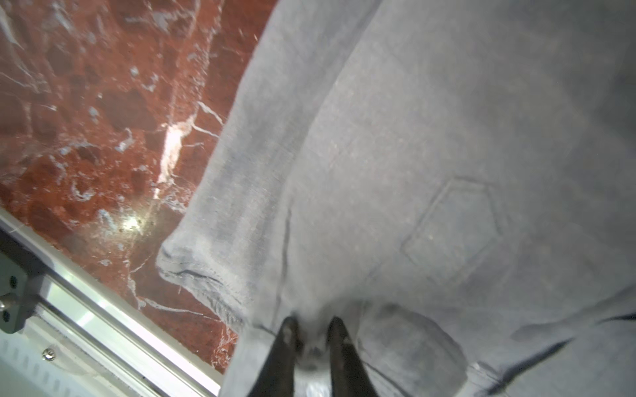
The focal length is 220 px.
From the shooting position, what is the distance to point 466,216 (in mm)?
96

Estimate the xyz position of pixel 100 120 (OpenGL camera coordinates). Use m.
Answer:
(-0.125, 0.045, -0.133)

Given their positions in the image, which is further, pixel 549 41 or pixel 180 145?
pixel 180 145

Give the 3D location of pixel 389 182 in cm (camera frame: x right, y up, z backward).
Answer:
(3.5, 0.7, -9.9)

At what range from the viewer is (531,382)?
0.357ft

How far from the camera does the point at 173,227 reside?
0.457ft

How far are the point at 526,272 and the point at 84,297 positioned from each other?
27.5cm

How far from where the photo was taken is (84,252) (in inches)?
6.23

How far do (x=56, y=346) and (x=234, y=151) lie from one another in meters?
0.223

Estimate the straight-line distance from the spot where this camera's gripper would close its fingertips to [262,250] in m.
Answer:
0.044

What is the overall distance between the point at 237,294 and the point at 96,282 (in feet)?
0.389

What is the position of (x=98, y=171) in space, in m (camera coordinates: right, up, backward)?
(-0.133, 0.017, -0.141)

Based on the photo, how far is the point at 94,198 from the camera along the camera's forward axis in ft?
0.480

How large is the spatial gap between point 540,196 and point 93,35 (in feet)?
0.756

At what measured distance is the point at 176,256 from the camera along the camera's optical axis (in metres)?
0.129

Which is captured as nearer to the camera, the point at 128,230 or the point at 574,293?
the point at 574,293

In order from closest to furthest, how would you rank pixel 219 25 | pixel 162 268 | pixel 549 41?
pixel 549 41 < pixel 219 25 < pixel 162 268

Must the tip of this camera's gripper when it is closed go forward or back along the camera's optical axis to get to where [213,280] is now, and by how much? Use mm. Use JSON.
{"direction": "forward", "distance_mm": 37}

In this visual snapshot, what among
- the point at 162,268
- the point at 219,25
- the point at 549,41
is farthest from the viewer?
the point at 162,268

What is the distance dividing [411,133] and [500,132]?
0.110 ft

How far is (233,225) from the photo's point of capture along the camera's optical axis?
0.119 metres

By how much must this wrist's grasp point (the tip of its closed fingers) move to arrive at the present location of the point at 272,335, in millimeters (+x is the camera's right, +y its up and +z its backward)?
(-20, -21, -32)

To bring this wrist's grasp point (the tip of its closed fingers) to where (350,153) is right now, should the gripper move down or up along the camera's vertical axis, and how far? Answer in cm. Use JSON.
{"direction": "up", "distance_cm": 7.0}

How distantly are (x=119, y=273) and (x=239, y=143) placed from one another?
13.2 cm

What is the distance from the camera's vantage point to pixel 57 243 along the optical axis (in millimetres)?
161

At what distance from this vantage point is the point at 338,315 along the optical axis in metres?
0.115

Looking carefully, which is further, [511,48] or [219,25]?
[219,25]
